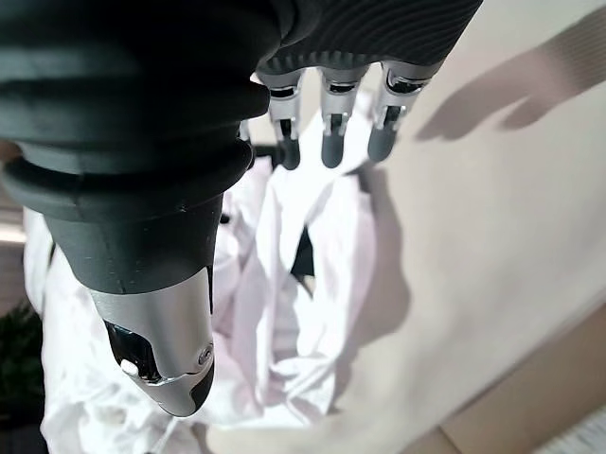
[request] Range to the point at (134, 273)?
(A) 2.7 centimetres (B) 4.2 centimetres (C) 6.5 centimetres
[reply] C
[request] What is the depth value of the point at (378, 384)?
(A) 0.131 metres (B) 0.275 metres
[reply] B
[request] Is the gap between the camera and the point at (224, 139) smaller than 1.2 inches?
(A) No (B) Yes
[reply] A
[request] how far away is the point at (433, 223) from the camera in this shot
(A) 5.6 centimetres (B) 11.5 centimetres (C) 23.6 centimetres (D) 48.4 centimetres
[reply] C
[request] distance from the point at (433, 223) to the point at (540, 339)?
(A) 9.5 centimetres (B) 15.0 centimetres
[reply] B
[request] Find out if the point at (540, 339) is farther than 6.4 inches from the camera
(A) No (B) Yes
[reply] B
